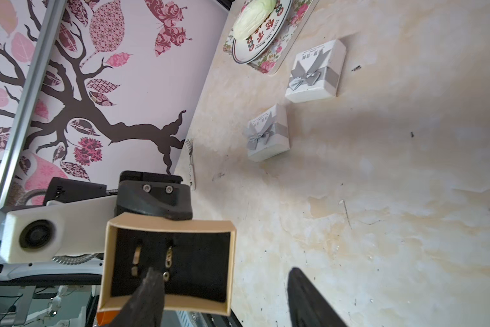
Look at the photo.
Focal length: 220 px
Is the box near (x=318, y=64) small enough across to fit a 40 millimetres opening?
No.
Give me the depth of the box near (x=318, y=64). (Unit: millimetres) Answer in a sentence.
I'd estimate 326 millimetres.
